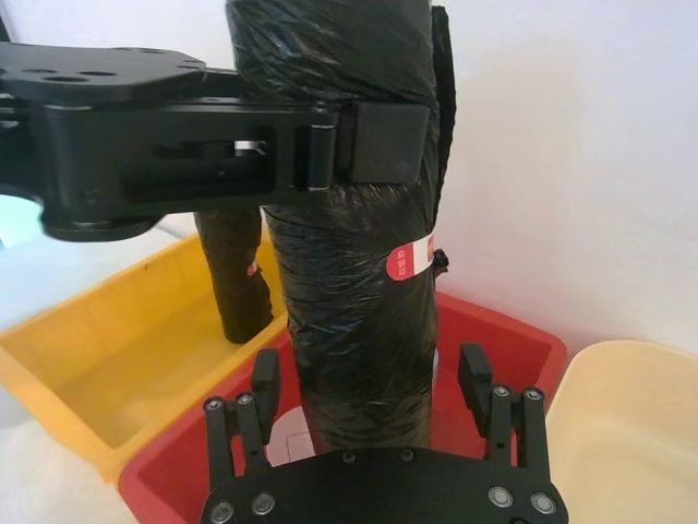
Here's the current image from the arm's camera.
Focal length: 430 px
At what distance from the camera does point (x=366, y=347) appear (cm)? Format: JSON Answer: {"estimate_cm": 13.9}
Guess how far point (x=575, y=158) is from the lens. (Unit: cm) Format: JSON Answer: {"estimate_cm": 28.3}
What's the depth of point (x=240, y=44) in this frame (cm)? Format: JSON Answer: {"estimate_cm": 11.9}
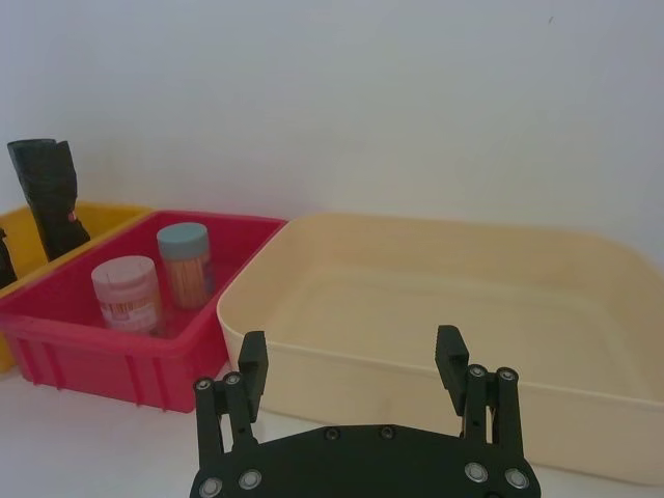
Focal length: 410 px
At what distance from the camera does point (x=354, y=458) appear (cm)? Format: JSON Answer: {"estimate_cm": 10.4}
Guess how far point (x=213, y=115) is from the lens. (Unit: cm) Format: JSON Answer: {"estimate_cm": 49.5}
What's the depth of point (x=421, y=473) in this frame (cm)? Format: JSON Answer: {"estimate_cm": 9.9}
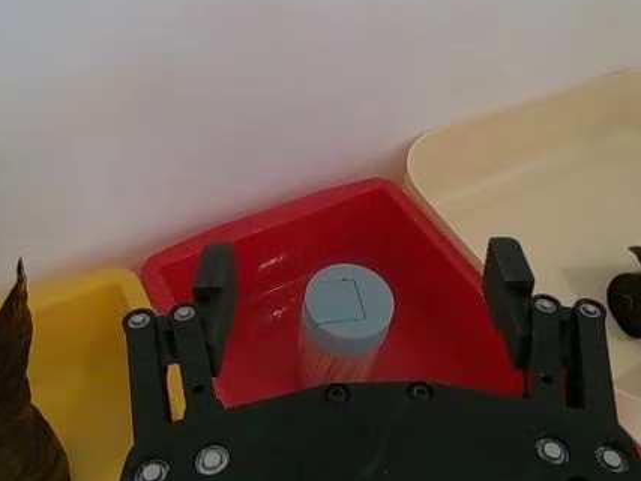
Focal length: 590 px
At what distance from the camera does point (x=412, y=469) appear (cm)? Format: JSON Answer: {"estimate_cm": 10.1}
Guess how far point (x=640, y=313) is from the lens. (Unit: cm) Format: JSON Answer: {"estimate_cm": 44.1}
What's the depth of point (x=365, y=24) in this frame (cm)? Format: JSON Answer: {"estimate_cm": 35.4}
